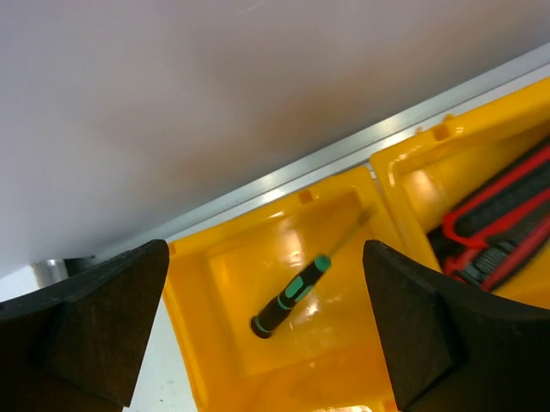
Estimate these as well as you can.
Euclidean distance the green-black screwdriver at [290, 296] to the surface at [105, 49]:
0.184 m
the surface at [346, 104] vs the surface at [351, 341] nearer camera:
the surface at [346, 104]
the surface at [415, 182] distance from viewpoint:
0.227 m
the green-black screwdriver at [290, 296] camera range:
0.235 m
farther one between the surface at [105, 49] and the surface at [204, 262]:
the surface at [204, 262]
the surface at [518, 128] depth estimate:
0.179 m
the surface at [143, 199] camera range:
0.234 m
